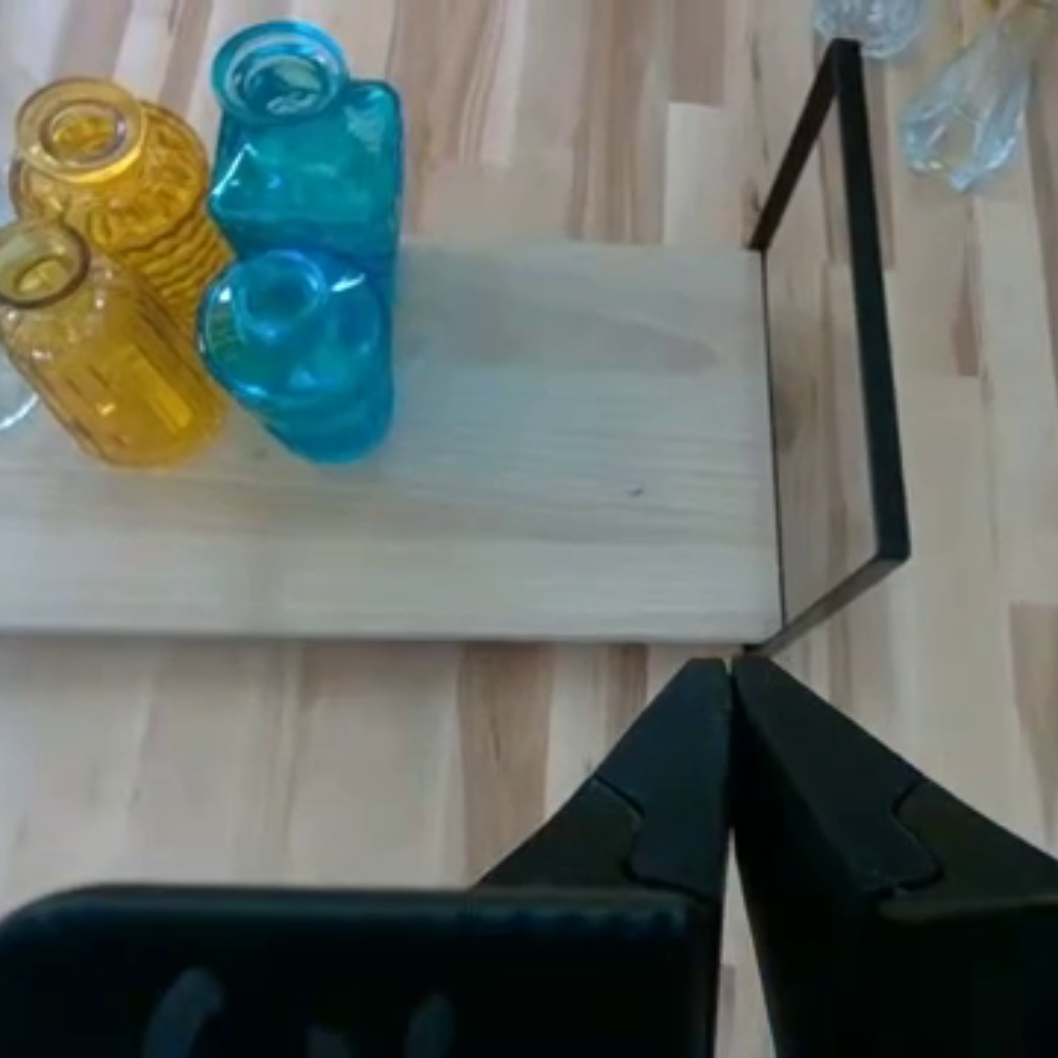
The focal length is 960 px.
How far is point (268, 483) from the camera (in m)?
0.414
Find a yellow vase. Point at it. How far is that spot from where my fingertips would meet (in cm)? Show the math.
Where the fingertips would meet: at (737, 703), depth ~ 11.0 cm
Yellow vase: at (98, 348), depth ~ 33.7 cm
Forward = object depth - fingertip depth = 33.7 - 11.0 = 22.7 cm
Right of the fingertips ~ -20.7 cm
Down from the fingertips ~ -8.6 cm
Straight-line distance = sqrt(forward**2 + right**2 + down**2) = sqrt(22.7**2 + (-20.7)**2 + (-8.6)**2) = 31.9 cm
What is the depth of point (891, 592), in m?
0.477
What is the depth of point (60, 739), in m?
0.414
